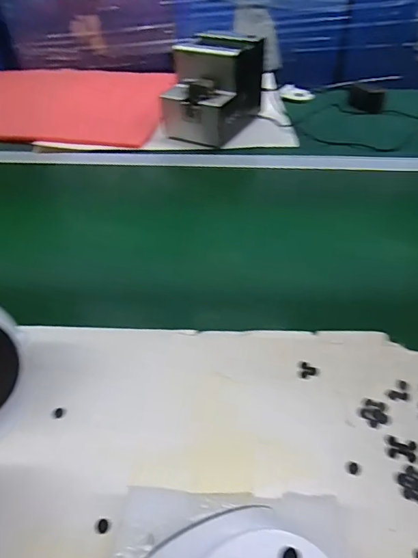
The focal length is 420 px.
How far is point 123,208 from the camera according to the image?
115.6 cm

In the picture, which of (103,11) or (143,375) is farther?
(103,11)

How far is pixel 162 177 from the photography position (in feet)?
3.835

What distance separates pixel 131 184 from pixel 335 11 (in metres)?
0.643

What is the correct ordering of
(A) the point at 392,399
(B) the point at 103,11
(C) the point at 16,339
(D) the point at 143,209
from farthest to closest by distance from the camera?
(D) the point at 143,209 > (B) the point at 103,11 > (A) the point at 392,399 > (C) the point at 16,339

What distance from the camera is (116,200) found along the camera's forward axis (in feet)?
3.745

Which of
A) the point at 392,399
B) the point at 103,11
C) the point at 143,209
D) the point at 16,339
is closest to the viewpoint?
the point at 16,339

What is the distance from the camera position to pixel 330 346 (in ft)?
1.377

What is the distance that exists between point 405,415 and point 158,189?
0.941m

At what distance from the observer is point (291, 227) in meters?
1.222

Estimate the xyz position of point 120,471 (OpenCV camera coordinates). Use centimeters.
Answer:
(-7.5, 16.3, 35.8)

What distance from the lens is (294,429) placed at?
367 millimetres

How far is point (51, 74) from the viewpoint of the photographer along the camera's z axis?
100.6 cm

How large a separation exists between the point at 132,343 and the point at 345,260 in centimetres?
87.2

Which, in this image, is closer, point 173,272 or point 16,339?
point 16,339

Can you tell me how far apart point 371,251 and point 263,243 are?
299mm

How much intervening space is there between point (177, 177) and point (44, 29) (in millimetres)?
473

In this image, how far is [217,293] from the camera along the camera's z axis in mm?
1263

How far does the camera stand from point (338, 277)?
1168 millimetres

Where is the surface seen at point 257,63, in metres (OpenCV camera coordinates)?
(0.088, -0.395, 0.773)

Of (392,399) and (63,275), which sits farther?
(63,275)

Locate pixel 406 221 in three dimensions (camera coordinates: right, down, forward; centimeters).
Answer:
(49.5, -14.5, 106.0)

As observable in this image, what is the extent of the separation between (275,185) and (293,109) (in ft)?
1.000
